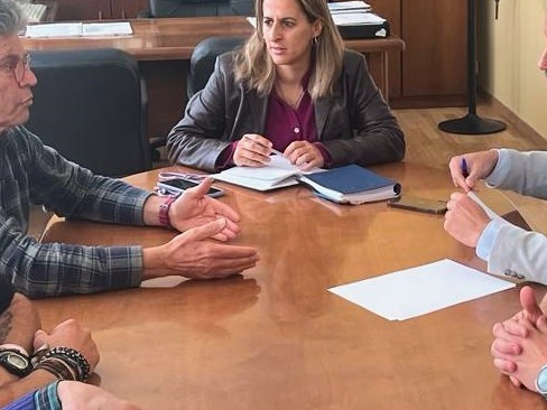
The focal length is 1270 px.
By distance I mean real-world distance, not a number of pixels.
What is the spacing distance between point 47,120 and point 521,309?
2.09 m

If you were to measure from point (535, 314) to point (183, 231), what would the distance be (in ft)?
3.27

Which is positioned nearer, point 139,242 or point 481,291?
point 481,291

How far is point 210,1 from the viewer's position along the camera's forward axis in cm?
579

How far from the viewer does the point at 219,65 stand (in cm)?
345

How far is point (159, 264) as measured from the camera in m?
2.32

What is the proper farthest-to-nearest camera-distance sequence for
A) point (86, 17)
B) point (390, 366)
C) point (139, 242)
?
point (86, 17) → point (139, 242) → point (390, 366)

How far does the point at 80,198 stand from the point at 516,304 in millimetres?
1062

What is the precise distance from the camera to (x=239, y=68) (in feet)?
11.1

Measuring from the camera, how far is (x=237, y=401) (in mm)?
1776

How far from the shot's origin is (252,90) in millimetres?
3347

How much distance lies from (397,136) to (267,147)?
36 cm

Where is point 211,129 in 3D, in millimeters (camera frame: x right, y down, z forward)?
(-166, -200, 3389)

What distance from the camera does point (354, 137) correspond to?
11.0 feet

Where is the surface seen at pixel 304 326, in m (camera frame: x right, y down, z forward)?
(0.05, 0.20, 2.07)

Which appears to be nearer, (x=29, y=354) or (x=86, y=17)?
(x=29, y=354)

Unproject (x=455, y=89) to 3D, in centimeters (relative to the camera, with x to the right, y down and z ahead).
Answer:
(103, -65, 727)

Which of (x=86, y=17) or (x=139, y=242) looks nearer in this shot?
(x=139, y=242)

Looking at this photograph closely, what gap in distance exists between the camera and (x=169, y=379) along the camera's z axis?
187 centimetres

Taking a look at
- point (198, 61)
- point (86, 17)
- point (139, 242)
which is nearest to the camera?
point (139, 242)

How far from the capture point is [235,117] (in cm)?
337

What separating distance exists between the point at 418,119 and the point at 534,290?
4.82 m

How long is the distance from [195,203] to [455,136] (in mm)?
4072
